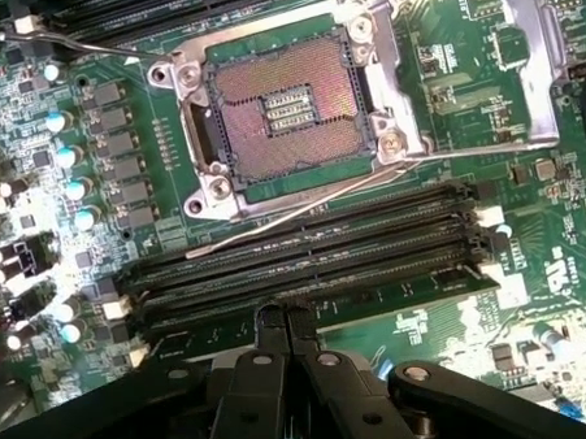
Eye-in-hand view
true width of the empty processor socket at (287, 112) (cm) ... 6.5
estimated depth of the motherboard at (456, 94) (cm) ... 20.1
